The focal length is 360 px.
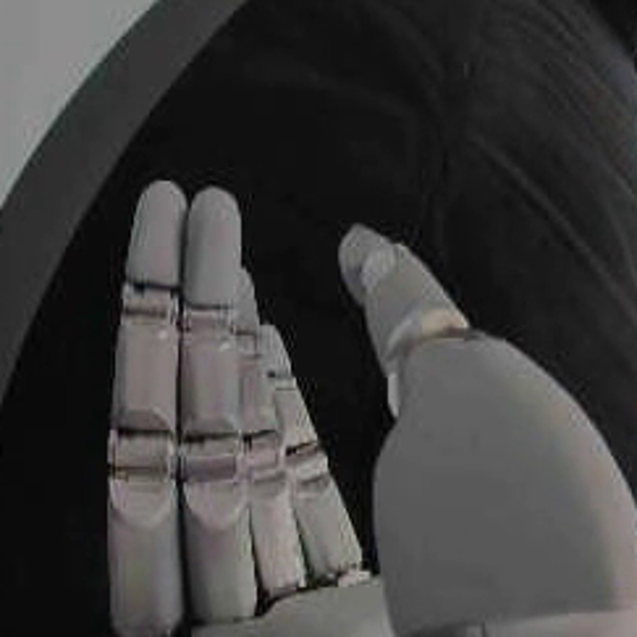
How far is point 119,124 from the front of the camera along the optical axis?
313 millimetres

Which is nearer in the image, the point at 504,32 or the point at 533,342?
the point at 533,342

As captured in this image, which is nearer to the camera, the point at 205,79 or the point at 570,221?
the point at 205,79

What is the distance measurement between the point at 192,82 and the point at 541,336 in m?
1.058

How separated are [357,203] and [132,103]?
1.841 feet

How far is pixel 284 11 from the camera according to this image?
866 millimetres

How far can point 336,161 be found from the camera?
81.1 cm

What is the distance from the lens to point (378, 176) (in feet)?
2.747

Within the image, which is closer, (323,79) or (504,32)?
(323,79)

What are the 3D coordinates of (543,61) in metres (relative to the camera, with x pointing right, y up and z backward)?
(0.973, 0.983, -1.266)

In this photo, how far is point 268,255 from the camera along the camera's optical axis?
0.720 metres

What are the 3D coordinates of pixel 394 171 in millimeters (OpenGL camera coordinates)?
(183, 298, -855)

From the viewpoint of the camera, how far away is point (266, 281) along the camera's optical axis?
70.6 centimetres

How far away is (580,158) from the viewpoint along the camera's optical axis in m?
1.182

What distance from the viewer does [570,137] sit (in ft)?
3.892

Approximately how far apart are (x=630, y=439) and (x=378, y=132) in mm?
1236

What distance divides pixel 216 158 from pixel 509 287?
0.790m

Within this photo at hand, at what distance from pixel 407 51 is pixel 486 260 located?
577 mm

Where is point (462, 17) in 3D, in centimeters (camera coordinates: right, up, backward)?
(50.7, 94.7, -112.2)

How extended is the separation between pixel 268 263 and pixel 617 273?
1.349 m

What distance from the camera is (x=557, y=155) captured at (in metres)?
1.116
